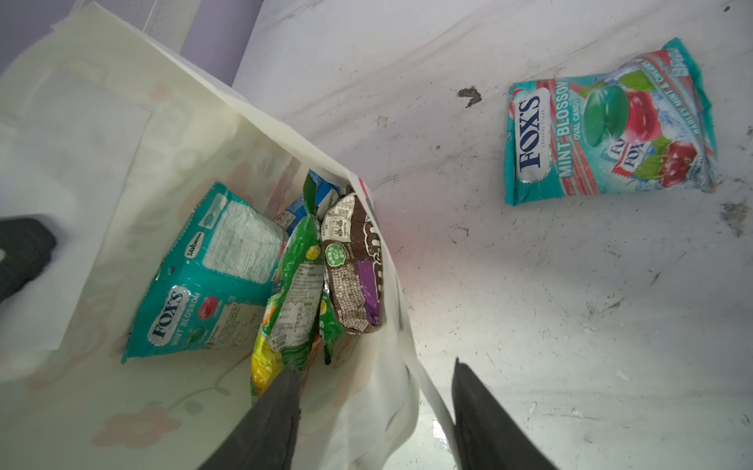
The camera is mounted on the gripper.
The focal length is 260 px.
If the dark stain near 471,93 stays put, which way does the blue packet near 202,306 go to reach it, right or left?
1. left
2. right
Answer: 2
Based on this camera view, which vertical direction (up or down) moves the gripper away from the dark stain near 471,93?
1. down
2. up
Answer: 1
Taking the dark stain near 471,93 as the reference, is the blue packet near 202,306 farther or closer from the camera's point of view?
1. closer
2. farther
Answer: 1
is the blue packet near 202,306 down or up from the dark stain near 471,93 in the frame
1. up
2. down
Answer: 2
